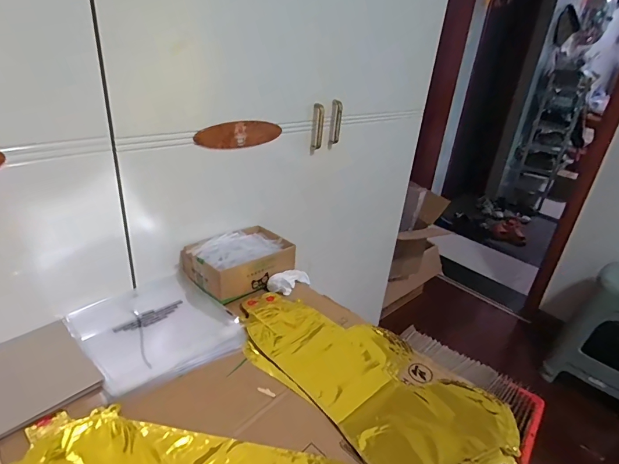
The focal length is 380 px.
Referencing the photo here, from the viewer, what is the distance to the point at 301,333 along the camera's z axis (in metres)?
0.635

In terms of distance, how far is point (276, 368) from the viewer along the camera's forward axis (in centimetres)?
56.1

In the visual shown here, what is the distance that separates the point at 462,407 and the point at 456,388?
3.5 centimetres

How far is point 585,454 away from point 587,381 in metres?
0.503

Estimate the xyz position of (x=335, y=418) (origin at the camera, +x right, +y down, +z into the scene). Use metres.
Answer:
(0.036, 0.248, 0.496)

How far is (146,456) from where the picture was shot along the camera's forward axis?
434 mm

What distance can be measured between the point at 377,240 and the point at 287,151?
0.526 m

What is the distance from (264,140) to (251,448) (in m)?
0.543

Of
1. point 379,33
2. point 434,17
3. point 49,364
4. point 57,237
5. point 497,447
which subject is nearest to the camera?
point 497,447

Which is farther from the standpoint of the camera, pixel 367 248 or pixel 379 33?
pixel 367 248

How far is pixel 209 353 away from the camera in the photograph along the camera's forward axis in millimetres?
590

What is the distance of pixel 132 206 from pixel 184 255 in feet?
0.428

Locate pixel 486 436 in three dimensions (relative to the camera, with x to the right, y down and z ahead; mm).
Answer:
(236, 272, 491)

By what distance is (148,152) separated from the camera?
626 millimetres

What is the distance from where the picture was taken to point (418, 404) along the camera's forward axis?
20.61 inches

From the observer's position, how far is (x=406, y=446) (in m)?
0.466

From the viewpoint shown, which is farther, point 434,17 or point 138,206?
point 434,17

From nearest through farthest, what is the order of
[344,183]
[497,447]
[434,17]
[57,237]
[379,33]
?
1. [497,447]
2. [57,237]
3. [434,17]
4. [379,33]
5. [344,183]

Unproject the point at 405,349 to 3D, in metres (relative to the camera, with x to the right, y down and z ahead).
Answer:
(0.163, 0.199, 0.630)

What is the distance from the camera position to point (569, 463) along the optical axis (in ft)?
4.146

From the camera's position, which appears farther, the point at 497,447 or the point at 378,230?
the point at 378,230

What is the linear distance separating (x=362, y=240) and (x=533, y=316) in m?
1.286

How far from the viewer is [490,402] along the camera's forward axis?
53.8cm
